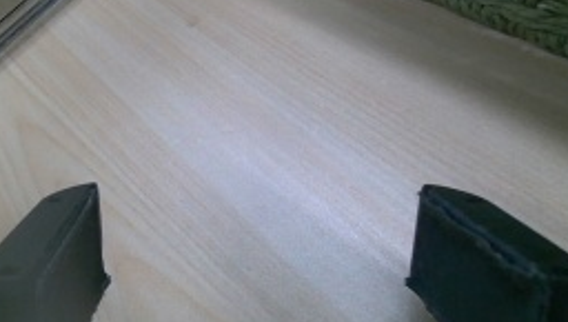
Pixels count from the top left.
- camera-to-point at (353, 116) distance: 0.153 metres
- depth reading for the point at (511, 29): 0.151 metres
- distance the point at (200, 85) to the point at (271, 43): 0.030 metres
